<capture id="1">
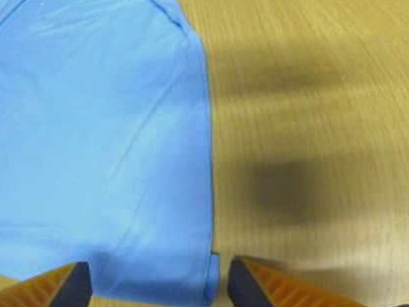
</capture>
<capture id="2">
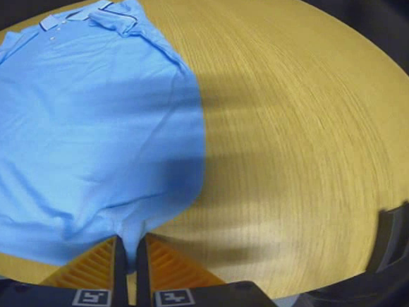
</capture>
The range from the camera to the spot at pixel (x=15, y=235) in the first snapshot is 18 centimetres.
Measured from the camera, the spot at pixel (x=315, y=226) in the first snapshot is 15 centimetres away.
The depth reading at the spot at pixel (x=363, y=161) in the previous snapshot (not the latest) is 16 centimetres.
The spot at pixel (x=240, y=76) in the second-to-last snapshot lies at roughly 20 centimetres from the camera.
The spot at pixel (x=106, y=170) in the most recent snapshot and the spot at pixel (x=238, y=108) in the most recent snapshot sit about 14 centimetres from each other.
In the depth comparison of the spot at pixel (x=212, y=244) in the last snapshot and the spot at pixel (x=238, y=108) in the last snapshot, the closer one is the spot at pixel (x=212, y=244) in the last snapshot.
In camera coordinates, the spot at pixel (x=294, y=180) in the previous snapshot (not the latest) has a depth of 17 centimetres.
